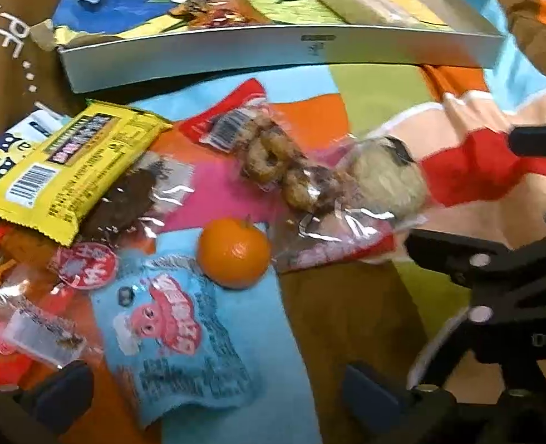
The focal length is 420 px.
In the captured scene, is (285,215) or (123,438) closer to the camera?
(123,438)

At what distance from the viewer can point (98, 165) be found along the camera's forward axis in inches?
7.52

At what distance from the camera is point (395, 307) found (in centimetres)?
19.4

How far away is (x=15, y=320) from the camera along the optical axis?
0.466ft

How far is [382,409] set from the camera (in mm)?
107

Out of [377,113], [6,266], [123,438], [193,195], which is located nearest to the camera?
[123,438]

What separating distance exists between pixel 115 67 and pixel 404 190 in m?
0.195

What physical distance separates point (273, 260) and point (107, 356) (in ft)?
0.307

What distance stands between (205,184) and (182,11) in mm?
179

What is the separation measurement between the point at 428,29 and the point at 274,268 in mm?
222

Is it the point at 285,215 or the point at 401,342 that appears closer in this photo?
the point at 401,342

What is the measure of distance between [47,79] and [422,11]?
363 mm

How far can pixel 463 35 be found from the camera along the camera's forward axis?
0.289 metres

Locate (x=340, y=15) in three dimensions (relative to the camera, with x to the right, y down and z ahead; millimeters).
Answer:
(65, -186, 341)

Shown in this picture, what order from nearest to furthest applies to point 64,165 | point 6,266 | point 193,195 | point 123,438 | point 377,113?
point 123,438 < point 6,266 < point 64,165 < point 193,195 < point 377,113

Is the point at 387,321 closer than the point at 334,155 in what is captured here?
Yes

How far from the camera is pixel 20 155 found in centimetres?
20.4

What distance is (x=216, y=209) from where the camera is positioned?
0.741ft

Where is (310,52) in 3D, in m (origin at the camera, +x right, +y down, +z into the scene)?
(0.029, -0.119, 0.275)

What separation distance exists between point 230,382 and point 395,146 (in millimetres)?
170

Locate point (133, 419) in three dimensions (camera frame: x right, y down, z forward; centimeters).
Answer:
(-5.3, 7.7, 14.2)

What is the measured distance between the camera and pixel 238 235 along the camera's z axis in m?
0.194

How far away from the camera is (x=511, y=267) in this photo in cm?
12.2
